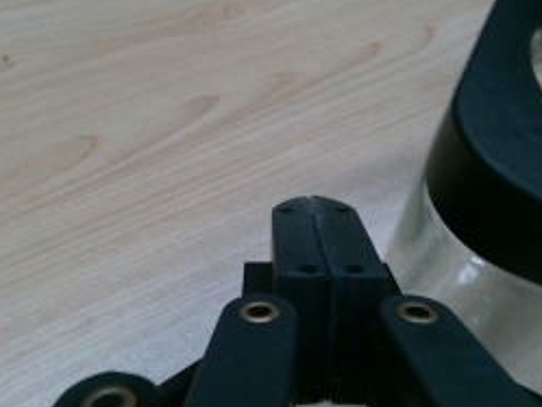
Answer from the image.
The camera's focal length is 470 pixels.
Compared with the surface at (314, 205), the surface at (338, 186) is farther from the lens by 5.3 cm.
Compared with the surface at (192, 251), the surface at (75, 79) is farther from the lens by 5.0 cm.
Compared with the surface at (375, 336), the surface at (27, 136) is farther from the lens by 10.0 cm.
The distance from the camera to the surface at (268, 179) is 16.4 cm.
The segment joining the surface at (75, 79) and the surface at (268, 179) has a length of 9.7 cm.
